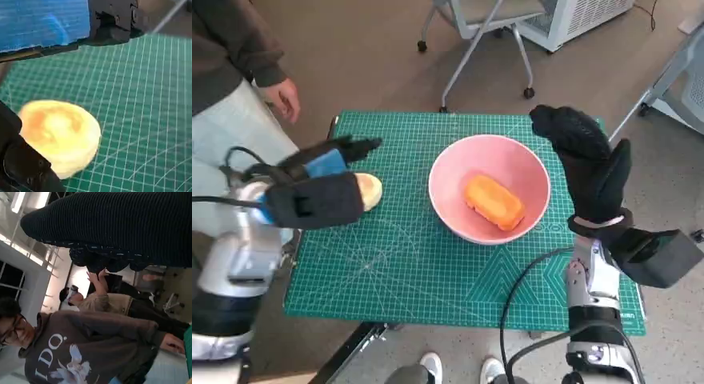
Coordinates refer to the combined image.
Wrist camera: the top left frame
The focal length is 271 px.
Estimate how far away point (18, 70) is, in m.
0.339
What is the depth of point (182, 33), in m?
1.405
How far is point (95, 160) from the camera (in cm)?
26.1
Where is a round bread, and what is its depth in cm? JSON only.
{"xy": [59, 134], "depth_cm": 22.1}
